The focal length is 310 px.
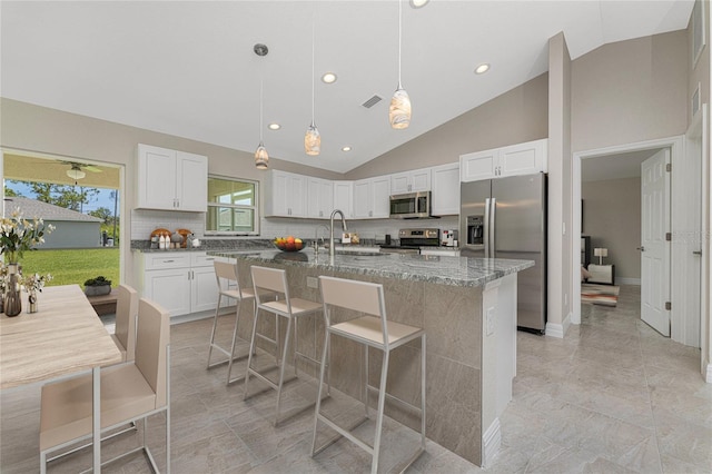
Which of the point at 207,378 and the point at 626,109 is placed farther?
the point at 626,109

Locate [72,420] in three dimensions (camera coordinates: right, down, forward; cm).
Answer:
(-104, 67, 114)

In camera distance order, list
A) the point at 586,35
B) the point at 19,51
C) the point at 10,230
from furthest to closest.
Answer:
the point at 586,35 > the point at 19,51 > the point at 10,230

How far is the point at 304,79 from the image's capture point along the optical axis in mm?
3738

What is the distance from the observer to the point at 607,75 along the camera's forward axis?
3629 millimetres

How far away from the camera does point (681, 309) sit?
125 inches

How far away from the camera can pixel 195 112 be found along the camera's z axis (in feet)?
13.3

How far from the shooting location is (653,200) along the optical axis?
3.67m

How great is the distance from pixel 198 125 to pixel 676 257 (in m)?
5.93

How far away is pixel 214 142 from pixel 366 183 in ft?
8.97

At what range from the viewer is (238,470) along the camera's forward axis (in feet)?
4.90

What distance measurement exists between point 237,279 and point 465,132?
416 cm

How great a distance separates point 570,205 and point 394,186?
8.81 feet

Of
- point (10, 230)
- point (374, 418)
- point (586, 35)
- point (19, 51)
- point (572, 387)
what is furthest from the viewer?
point (586, 35)

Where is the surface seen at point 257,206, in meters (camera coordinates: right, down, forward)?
(-1.72, -0.53, 5.38)

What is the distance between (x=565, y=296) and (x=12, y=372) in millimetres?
4406

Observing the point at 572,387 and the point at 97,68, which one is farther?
the point at 97,68

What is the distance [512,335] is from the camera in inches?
80.4

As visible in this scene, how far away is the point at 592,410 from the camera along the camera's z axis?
6.49 ft

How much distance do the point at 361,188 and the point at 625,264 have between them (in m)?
6.47

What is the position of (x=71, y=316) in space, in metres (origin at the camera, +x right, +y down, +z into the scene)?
(-1.29, 0.36, 1.40)

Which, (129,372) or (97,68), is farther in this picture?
(97,68)

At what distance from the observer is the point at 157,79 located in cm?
338
